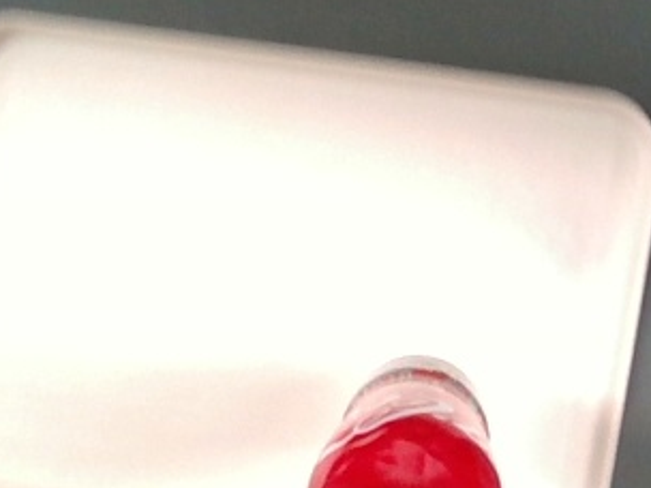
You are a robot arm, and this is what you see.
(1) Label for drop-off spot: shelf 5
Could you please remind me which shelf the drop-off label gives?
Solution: The label gives shelf 5.
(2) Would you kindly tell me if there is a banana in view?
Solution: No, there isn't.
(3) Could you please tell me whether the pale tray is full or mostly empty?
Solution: The part of the tray in view is mostly empty.
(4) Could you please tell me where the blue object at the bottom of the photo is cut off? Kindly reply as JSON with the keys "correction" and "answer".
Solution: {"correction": "The object at the bottom is red and clear, not blue.", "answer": "It is cut off by the bottom edge of the photo."}
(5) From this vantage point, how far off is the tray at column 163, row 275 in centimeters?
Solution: 46.4
